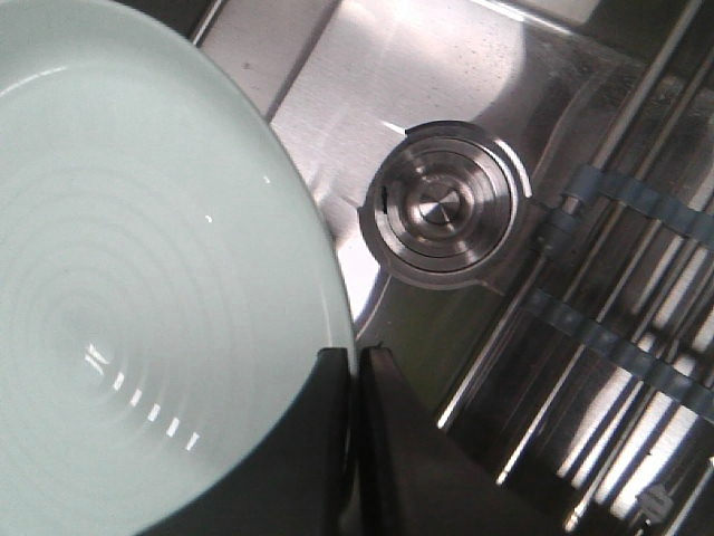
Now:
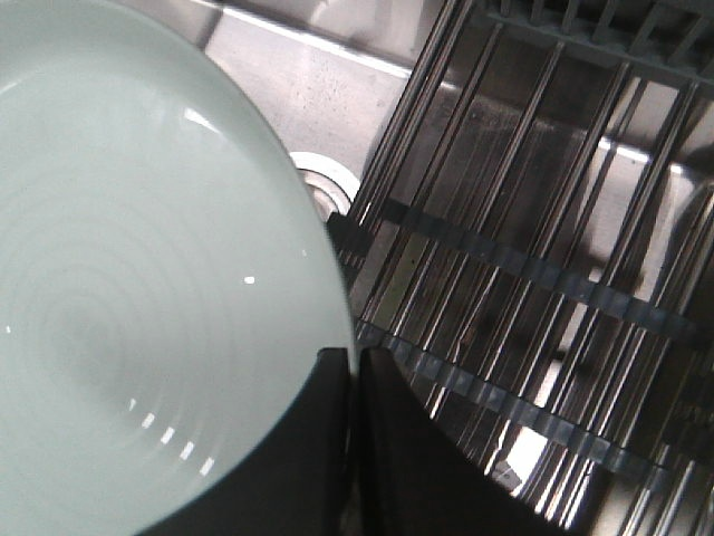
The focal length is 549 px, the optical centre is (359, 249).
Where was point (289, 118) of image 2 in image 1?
[448, 85]
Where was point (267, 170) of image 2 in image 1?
moved
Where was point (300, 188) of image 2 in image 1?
moved
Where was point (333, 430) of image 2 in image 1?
on the gripper
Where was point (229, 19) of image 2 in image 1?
out of view
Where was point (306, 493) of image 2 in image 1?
on the gripper
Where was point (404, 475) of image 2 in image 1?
on the gripper
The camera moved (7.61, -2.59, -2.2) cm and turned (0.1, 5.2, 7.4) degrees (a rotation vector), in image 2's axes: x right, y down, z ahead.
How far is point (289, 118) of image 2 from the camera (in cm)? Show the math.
Same point in image 1: (448, 85)
Lens distortion: small
Corrected for the turn = (448, 85) rotated by (-0.1, -5.2, -7.4) degrees = (376, 81)
Disparity in x = 376 − 289 = 87 px
Pixels from centre = 376 − 359 = 17 px
Depth = (focal length × move right − pixels from centre × move ahead) ÷ disparity = (549 × 7.61 − 17 × (-2.2)) ÷ 87 = (4177.89 − (-37.4)) ÷ 87 = 4215.29 ÷ 87 = 48.5 cm
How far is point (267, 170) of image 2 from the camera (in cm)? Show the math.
Same point in image 1: it moved, so can't triangulate
Estimated depth ≈ 13.4 cm
